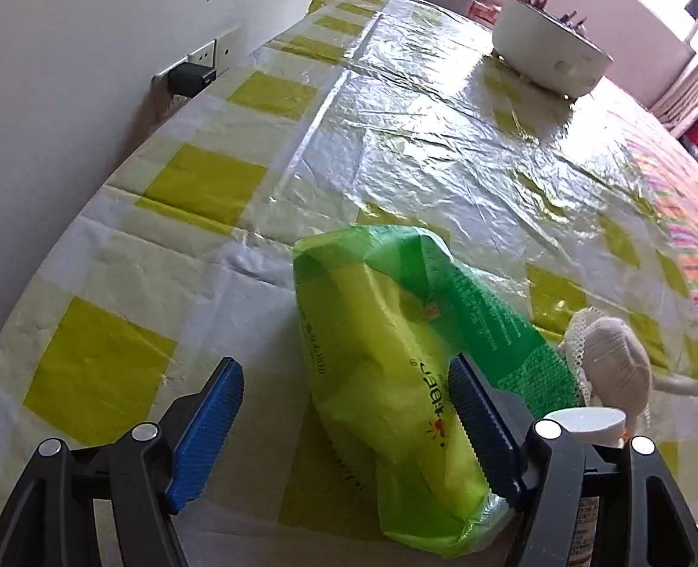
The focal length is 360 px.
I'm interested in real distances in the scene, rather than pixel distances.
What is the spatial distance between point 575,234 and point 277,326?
0.796 feet

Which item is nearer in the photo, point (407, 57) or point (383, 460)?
point (383, 460)

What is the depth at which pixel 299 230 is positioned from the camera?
173mm

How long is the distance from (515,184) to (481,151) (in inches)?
1.56

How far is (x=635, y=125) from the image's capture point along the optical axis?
0.61 m

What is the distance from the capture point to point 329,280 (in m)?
0.11

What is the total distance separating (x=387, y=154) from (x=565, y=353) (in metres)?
0.17

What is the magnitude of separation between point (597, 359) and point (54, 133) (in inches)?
19.51

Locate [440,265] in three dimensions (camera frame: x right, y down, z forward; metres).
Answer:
(0.034, -0.006, 0.131)

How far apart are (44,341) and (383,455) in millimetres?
141

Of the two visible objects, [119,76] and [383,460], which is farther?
[119,76]

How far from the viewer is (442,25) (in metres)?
0.49

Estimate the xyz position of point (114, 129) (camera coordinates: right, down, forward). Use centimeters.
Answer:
(-30.8, -19.8, 36.0)

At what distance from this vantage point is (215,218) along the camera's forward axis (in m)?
0.16

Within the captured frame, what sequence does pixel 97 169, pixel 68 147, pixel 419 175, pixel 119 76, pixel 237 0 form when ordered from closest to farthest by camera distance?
pixel 419 175 < pixel 68 147 < pixel 119 76 < pixel 97 169 < pixel 237 0

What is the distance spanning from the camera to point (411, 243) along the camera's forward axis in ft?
0.42

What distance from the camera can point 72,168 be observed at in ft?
1.02

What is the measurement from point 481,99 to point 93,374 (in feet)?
1.34

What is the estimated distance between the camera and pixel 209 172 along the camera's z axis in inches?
6.99

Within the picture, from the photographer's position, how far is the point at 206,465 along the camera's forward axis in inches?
3.11

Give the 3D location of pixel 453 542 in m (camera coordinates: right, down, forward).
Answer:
(0.033, 0.082, 0.087)

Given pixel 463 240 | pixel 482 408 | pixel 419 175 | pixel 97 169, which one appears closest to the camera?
pixel 482 408

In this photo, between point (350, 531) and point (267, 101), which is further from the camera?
point (267, 101)
